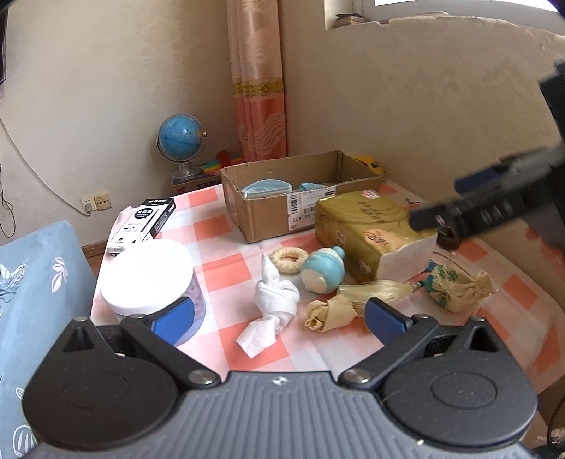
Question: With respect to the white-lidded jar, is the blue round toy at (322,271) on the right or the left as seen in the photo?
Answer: right

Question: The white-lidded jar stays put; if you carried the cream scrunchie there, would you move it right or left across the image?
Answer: left

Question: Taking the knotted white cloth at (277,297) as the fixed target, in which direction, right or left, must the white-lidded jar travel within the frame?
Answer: right

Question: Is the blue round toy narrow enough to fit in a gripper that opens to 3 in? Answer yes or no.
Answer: yes

